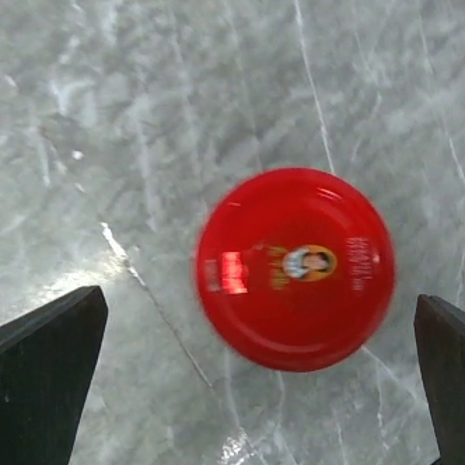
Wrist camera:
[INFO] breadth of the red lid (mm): 64
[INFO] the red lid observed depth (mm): 173
